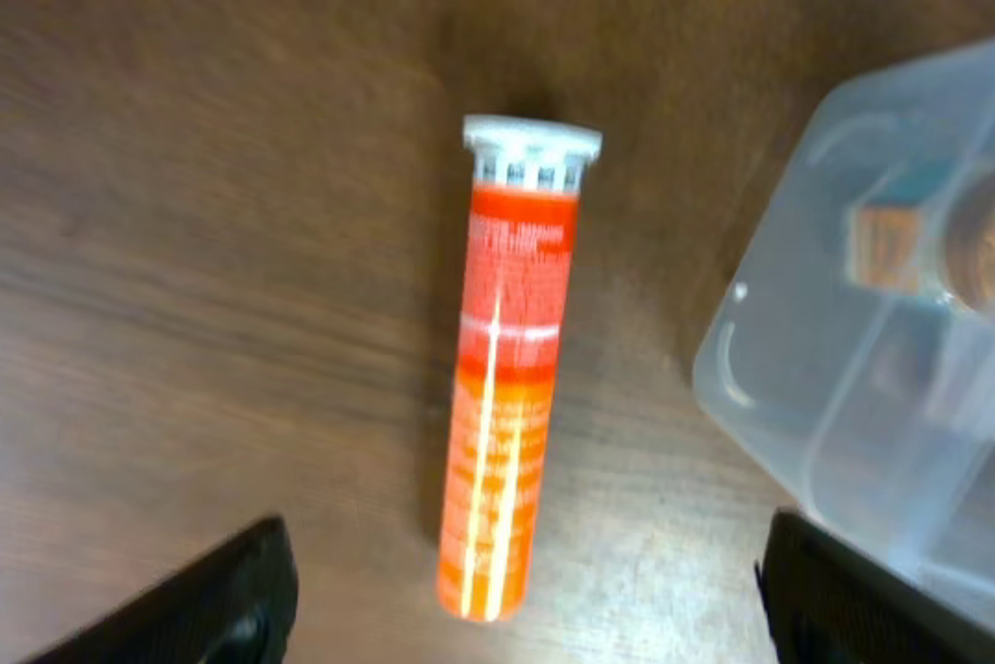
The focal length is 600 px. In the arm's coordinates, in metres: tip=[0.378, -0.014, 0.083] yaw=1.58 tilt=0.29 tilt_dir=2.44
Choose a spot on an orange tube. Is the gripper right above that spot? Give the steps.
Orange tube: pixel (535, 156)
Going straight down, the gripper lands at: (478, 402)
Offset right in the picture ≈ 0.014 m
Offset up in the picture ≈ 0.063 m
Picture right, in the arm's axes = (cos(yaw), sin(yaw)) = (cos(1.58), sin(1.58)) = (-0.009, 1.000)
Picture up, in the arm's axes = (-sin(yaw), cos(yaw)) = (-1.000, -0.009)
Move = offset right * picture right + offset up * picture up = 0.014 * (-0.009, 1.000) + 0.063 * (-1.000, -0.009) = (-0.063, 0.013) m
New position = tip + move = (0.378, -0.014) + (-0.063, 0.013) = (0.315, -0.001) m
Distance to move = sqrt((-0.063)^2 + 0.013^2) = 0.064 m
Lined up (within 0.02 m)? 0.064 >= 0.02, so no
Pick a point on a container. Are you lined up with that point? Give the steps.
Container: pixel (888, 454)
Going straight down, the gripper lands at: (478, 402)
Offset right in the picture ≈ 0.158 m
Offset up in the picture ≈ -0.040 m
Picture right, in the arm's axes = (cos(yaw), sin(yaw)) = (cos(1.58), sin(1.58)) = (-0.009, 1.000)
Picture up, in the arm's axes = (-sin(yaw), cos(yaw)) = (-1.000, -0.009)
Move = offset right * picture right + offset up * picture up = 0.158 * (-0.009, 1.000) + (-0.040) * (-1.000, -0.009) = (0.039, 0.158) m
New position = tip + move = (0.378, -0.014) + (0.039, 0.158) = (0.417, 0.144) m
Distance to move = sqrt(0.039^2 + 0.158^2) = 0.163 m
Lined up (within 0.02 m)? 0.163 >= 0.02, so no
